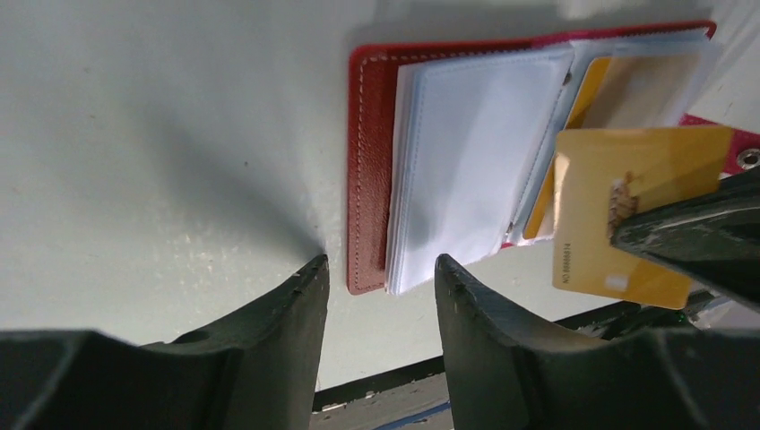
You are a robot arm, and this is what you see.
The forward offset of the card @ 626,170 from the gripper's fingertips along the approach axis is 2.6 centimeters.
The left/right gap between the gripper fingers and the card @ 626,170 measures 9.6 centimeters to the right.
